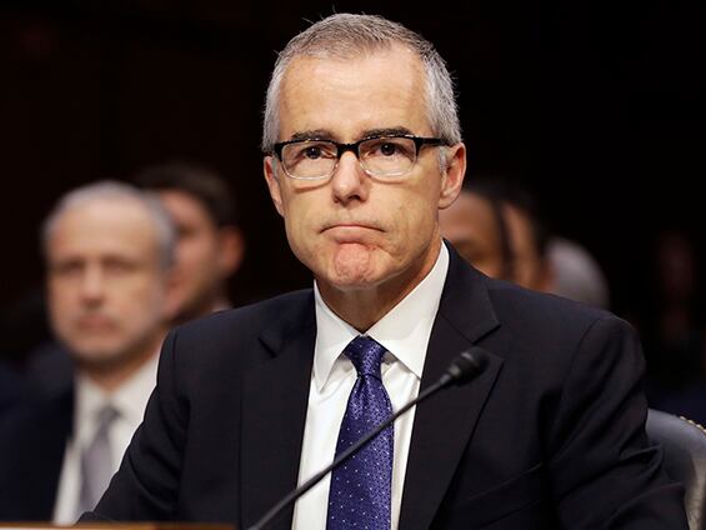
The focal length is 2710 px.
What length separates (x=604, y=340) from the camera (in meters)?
4.22

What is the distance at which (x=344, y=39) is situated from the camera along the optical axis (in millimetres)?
4312

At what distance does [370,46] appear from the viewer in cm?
428

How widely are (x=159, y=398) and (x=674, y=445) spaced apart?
2.86 ft

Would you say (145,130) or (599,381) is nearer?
(599,381)

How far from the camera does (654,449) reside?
410cm

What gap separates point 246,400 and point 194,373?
0.44 feet

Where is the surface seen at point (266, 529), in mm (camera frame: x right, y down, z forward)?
(-136, 416, 4263)

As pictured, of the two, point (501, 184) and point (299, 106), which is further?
point (501, 184)

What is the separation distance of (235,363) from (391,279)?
13.2 inches

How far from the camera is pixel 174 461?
14.6 ft

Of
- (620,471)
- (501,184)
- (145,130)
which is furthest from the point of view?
(145,130)

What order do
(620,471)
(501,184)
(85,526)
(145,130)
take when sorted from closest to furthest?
(85,526), (620,471), (501,184), (145,130)

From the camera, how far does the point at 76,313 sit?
7621mm

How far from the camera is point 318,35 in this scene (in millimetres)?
4365

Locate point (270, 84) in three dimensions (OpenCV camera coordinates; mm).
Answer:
(-138, -301, 4519)

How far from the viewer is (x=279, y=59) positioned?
448 centimetres

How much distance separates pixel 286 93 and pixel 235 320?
1.73 feet

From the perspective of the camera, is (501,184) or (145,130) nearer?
(501,184)

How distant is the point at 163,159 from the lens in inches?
488

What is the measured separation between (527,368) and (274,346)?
53 centimetres

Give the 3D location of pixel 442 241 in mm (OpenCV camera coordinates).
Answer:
(156, -40, 4701)

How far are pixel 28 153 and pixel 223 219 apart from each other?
3.05 metres
